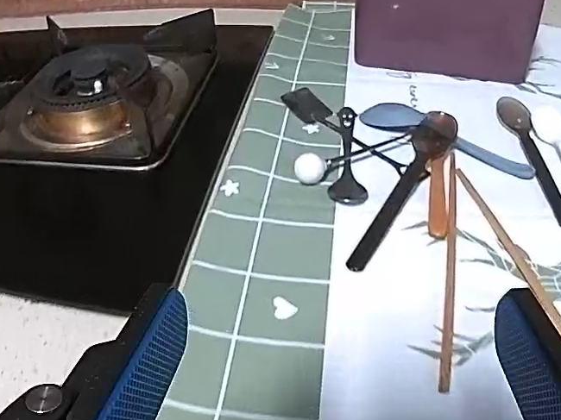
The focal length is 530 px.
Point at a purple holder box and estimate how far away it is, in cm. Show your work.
Pixel: (430, 13)
Endpoints: (355, 4), (538, 25)
Span in pixels = sqrt((538 - 355)**2 + (25 - 4)**2) = 184 px
True span ~ 17.9 cm
Depth = focal length * true span / span in pixels = 530 * 17.9 / 184 = 51.6 cm
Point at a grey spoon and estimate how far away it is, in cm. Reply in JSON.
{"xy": [511, 110], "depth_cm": 45.9}
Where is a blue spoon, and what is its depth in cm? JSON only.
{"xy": [396, 118], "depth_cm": 43.9}
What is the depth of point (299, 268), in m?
0.315
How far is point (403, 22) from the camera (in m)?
0.501
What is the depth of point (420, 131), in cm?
42.1
